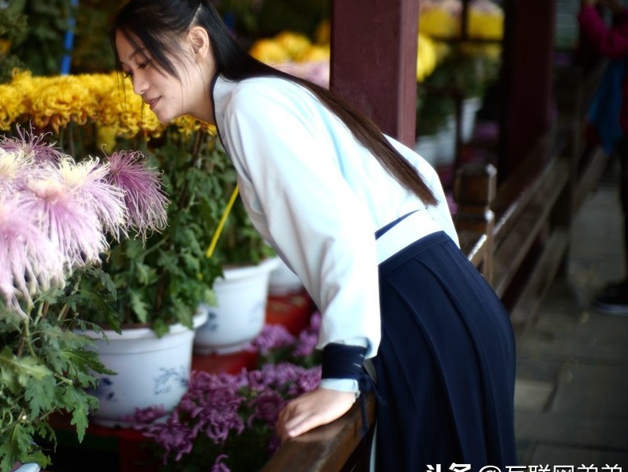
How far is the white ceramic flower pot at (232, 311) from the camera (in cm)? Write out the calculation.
Opposite edges: (264, 259), (229, 353)
True span ~ 30.0 cm
Span in pixels = sqrt((264 - 229)**2 + (353 - 259)**2) = 100 px
Focal length ~ 1020 px
Depth = focal length * true span / span in pixels = 1020 * 30.0 / 100 = 306.0 cm
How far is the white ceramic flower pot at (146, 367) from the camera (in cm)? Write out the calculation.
Opposite edges: (86, 334), (195, 333)
True span ~ 26.4 cm
Span in pixels = sqrt((195 - 86)**2 + (334 - 333)**2) = 109 px
Depth = focal length * true span / span in pixels = 1020 * 26.4 / 109 = 247.0 cm
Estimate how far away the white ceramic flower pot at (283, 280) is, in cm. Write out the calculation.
Opposite edges: (278, 260), (278, 296)
True span ~ 13.5 cm
Span in pixels = 296 - 260 = 36 px
Depth = focal length * true span / span in pixels = 1020 * 13.5 / 36 = 382.5 cm
